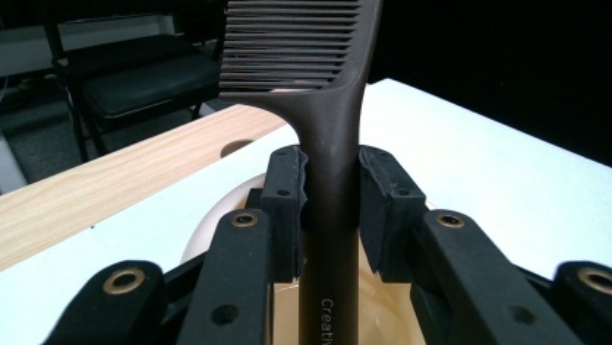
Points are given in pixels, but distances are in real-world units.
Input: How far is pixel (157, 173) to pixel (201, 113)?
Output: approx. 1240 mm
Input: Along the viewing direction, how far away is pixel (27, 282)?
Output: approx. 180 mm
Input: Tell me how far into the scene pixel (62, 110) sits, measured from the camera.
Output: approx. 1465 mm
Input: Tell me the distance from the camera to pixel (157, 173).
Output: approx. 289 mm
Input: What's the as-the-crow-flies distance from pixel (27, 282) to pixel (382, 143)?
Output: approx. 294 mm
